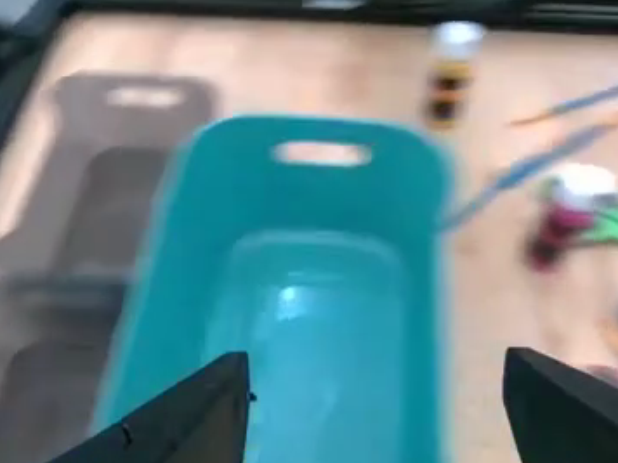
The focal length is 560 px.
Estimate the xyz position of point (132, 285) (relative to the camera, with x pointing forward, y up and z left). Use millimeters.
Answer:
(363, -35, 113)

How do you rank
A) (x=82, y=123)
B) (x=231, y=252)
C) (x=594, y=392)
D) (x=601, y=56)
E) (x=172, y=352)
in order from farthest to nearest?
1. (x=601, y=56)
2. (x=82, y=123)
3. (x=231, y=252)
4. (x=172, y=352)
5. (x=594, y=392)

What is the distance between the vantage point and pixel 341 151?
435 mm

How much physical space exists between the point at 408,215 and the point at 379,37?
28.7 centimetres

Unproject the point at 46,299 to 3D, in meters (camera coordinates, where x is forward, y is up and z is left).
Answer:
(0.383, -0.046, 0.179)

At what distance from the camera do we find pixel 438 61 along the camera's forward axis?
0.503 metres

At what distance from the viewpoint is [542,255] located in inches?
17.44

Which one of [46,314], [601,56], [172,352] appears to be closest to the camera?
[172,352]

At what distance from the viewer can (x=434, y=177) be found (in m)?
0.387

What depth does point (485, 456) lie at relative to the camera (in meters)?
0.373

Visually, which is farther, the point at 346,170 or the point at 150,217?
the point at 150,217

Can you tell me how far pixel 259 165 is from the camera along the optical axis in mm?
423

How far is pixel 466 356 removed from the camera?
416mm

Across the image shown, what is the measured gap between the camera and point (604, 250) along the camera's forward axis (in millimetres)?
470

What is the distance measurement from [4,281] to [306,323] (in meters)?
0.211

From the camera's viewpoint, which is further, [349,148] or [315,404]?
[349,148]

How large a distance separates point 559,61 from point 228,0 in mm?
368

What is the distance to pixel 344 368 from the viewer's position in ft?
1.344

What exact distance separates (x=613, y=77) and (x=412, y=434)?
453 millimetres

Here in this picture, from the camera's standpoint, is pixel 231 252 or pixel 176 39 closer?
pixel 231 252

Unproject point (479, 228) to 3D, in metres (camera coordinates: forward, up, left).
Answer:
(0.485, 0.003, -0.148)

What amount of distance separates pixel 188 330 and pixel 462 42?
12.90 inches

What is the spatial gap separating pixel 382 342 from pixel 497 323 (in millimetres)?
93
